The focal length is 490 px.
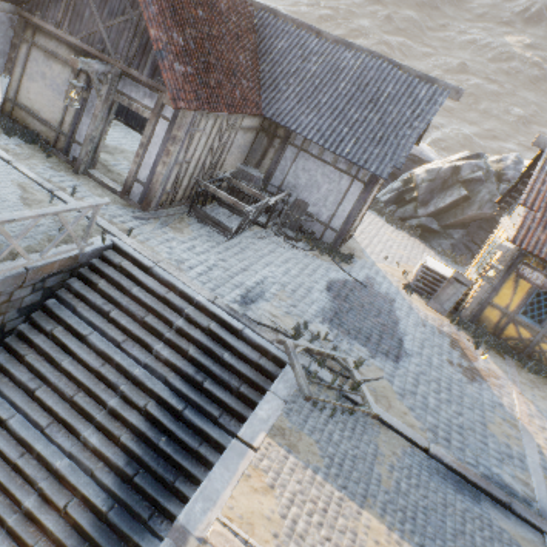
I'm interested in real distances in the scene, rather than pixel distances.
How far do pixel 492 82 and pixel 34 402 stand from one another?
8561 centimetres

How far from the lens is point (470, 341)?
15.2 m

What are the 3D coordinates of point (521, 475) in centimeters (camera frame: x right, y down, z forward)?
(449, 362, 1027)

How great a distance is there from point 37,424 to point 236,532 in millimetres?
4165

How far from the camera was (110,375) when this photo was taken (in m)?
8.88

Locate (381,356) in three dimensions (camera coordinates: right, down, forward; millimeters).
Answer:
(2327, 1761, 11662)

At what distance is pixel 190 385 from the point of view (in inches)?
361

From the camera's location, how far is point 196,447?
8553mm

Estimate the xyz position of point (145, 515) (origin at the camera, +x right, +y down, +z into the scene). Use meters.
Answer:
(-2.02, 3.67, 7.98)

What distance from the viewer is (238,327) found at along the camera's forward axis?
975 cm

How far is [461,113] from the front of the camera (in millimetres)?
67209

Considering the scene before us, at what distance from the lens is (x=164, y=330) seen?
949cm

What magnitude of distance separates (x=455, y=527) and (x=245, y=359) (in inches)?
159

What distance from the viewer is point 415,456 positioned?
916cm

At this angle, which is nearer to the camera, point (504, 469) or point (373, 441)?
point (373, 441)

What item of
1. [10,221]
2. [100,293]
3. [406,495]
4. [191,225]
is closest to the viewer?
[10,221]

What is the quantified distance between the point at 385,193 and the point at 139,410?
67.6 feet

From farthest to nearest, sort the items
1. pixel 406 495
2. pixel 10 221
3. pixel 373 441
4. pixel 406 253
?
pixel 406 253
pixel 373 441
pixel 406 495
pixel 10 221

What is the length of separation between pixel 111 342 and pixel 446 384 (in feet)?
24.6

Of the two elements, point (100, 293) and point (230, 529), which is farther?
point (100, 293)

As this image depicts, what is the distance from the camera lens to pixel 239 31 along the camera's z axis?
48.5 ft

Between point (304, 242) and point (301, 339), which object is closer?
point (301, 339)

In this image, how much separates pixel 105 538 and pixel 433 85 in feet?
48.0
